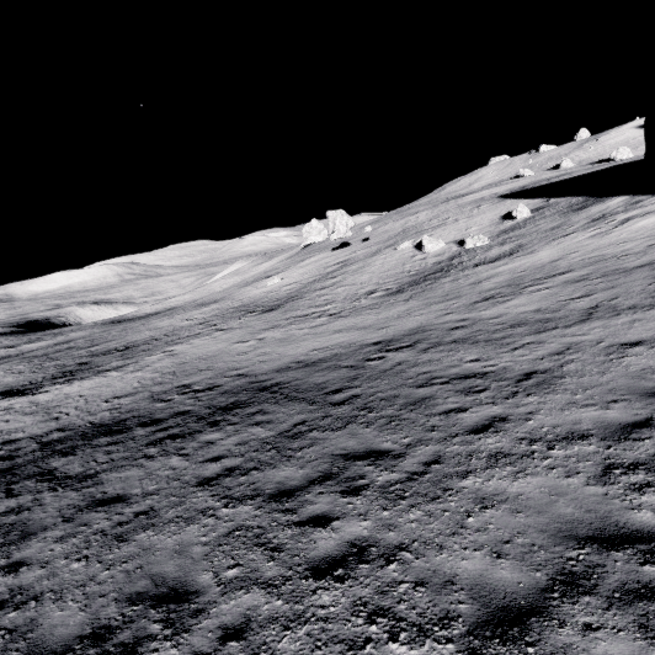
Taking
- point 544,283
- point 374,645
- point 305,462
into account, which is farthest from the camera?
point 544,283

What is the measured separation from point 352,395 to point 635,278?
10.5 m

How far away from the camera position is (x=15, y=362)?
4552 centimetres

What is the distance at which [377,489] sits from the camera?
686cm

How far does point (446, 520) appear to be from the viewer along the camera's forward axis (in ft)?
18.9

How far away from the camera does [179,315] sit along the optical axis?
166ft

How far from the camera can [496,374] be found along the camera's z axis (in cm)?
1018

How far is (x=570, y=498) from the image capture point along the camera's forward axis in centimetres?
562

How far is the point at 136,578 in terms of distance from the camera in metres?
6.01

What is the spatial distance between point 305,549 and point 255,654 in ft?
5.09

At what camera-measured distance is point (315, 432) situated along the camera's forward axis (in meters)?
9.63

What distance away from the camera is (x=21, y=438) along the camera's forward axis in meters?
15.6

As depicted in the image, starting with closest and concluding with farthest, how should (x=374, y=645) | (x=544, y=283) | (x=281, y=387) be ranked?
1. (x=374, y=645)
2. (x=281, y=387)
3. (x=544, y=283)

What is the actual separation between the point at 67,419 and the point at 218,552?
48.7ft

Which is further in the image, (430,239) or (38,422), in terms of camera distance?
(430,239)

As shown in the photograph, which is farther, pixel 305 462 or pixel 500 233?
pixel 500 233

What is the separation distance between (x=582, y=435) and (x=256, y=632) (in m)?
5.88

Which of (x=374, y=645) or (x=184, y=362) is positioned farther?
(x=184, y=362)

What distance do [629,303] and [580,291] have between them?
2.34 meters

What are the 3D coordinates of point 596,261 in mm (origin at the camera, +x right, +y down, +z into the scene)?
(11156, -2752, 17115)

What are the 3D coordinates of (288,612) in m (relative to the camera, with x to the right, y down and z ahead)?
(-0.48, 3.48, 4.82)

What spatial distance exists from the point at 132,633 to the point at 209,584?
106 cm

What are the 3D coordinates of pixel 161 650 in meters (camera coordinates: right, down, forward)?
(-2.00, 3.89, 4.67)
